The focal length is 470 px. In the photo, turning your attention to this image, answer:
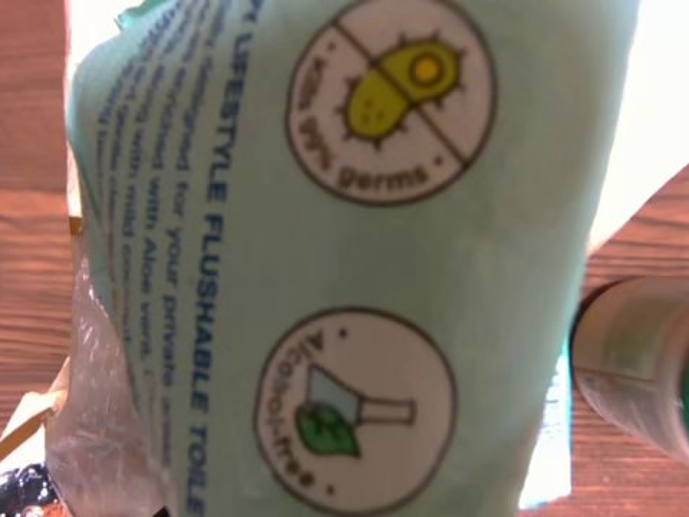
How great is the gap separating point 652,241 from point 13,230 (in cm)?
27.1

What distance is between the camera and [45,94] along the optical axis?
179 mm

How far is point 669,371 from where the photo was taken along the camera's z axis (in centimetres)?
14.9

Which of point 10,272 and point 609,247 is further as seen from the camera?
point 609,247

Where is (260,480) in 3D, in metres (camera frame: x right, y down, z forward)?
(-0.011, 0.029, 0.061)

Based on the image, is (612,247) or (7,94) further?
(612,247)

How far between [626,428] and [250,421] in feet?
0.549

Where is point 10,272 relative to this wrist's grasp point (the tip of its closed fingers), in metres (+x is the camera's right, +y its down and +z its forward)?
(-0.128, -0.028, 0.084)

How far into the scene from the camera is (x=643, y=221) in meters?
0.212

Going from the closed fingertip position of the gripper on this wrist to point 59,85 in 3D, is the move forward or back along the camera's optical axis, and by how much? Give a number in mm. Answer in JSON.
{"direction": "forward", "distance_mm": 85}

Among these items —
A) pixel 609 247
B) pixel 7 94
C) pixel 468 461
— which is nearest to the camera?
pixel 468 461

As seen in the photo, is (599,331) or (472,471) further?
(599,331)

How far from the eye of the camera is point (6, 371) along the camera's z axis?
18.0 cm

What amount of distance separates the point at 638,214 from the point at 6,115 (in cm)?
26.9

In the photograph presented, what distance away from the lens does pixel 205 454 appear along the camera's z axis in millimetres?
63

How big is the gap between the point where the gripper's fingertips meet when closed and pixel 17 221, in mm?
159

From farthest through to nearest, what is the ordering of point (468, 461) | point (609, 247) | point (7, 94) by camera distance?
1. point (609, 247)
2. point (7, 94)
3. point (468, 461)

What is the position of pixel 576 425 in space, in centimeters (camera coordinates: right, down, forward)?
(10.3, 7.5, 21.1)

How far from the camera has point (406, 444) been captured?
58 mm

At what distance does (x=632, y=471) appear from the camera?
0.703 feet

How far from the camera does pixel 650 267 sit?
0.213 m

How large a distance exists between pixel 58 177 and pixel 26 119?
26 millimetres

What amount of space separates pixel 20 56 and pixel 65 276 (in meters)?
0.089

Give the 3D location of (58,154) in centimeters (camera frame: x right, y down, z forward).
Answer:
(-11.4, -4.2, 18.0)

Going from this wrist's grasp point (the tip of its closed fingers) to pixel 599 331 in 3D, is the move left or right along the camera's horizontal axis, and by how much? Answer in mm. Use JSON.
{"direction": "right", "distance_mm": 103}

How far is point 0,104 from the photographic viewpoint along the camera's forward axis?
0.582ft

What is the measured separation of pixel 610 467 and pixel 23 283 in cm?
26.4
